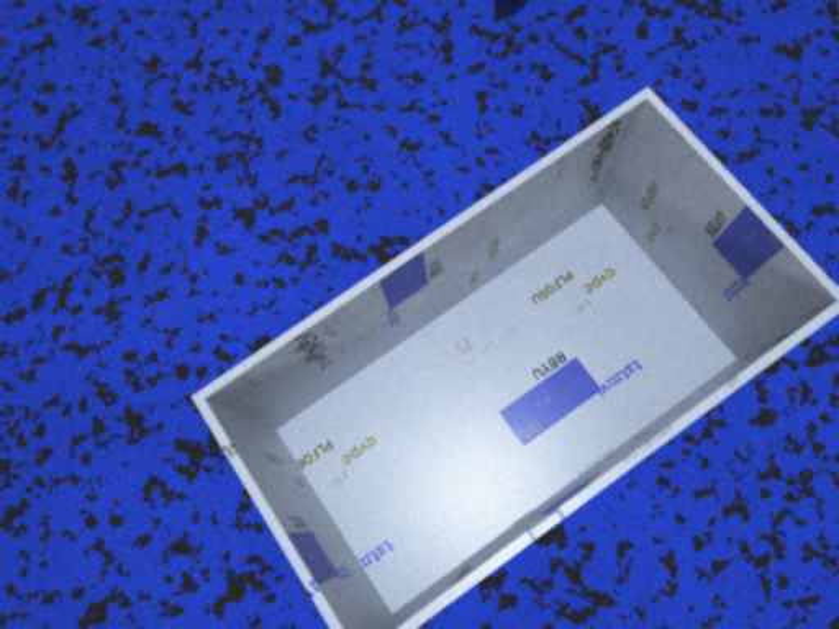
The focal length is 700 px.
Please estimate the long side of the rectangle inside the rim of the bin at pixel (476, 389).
18.3 cm
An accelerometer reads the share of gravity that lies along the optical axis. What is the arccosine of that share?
16°
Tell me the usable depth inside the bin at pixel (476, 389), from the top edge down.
8.7 cm
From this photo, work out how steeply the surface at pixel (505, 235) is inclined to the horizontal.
90°
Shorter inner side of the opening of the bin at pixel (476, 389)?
9.2 cm
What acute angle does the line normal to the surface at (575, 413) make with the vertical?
0°
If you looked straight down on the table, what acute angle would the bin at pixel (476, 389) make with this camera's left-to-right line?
35°
